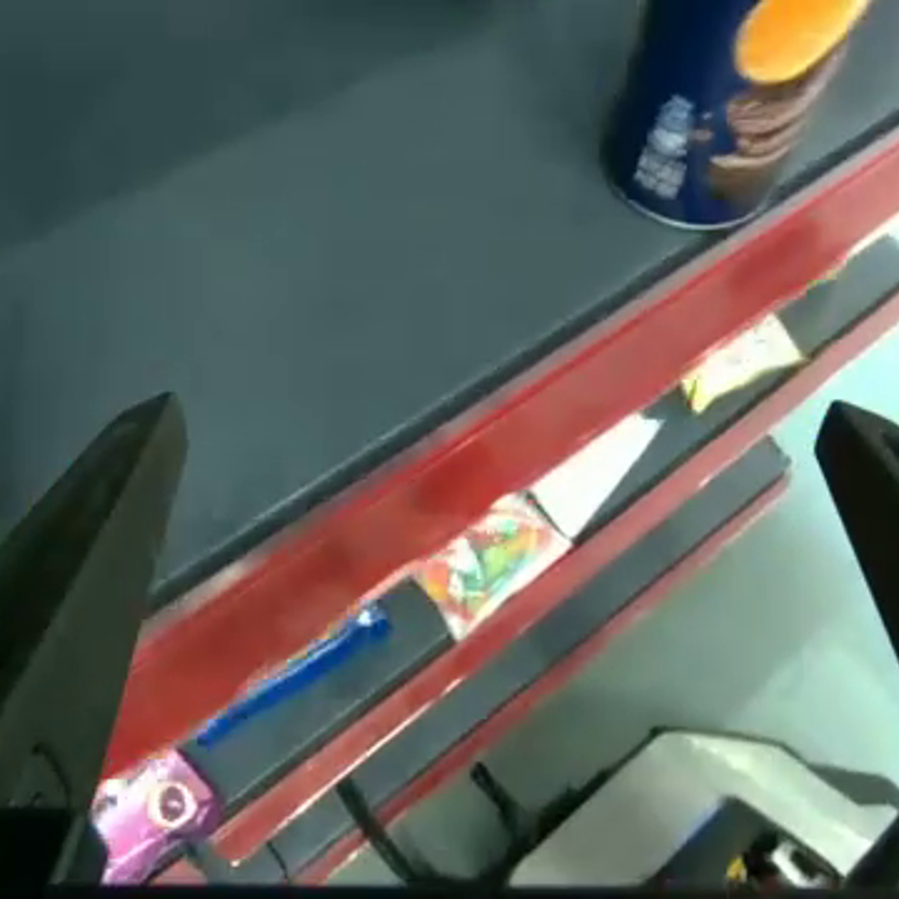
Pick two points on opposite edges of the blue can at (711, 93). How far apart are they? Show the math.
Physical size ≈ 6.1 cm
Edge pixels: (631, 67), (804, 124)
Size in the image = √((804 - 631)² + (124 - 67)²) = 182 px
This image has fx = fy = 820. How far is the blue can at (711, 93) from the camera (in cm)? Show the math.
Distance from the camera = focal length × physical size / size in the image = 820 × 6.1 / 182 = 27.5 cm
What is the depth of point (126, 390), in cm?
26.3
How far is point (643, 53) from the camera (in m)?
0.28
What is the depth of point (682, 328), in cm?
30.9
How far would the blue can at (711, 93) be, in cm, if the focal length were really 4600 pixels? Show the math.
Distance from the camera = focal length × physical size / size in the image = 4600 × 6.1 / 182 = 154.2 cm
